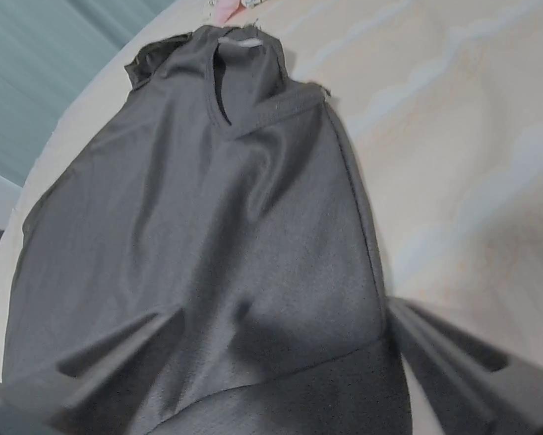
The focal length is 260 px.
> Determine the distance from pixel (301, 365) to pixel (288, 295). Answer in centimetres. Round it.
3
> Can you measure pixel (315, 320) to pixel (329, 295) in centimetres? Round it.
1
> how far is it pixel (97, 182) to pixel (323, 215)
Answer in centimetres. Round it.
29
> Which of these two is further from the camera: pixel (97, 182), pixel (323, 215)?
pixel (97, 182)
> Is it pixel (221, 296) or pixel (301, 365) that's closer to the camera?
pixel (301, 365)
> So how far away from us is pixel (315, 320) in this picture in centimetres? Round it.
10
> From where this photo was taken, how far away is pixel (288, 295) in centimetres? Round it.
10
> Depth to pixel (329, 295), please. Answer in centimetres. Round it.
10
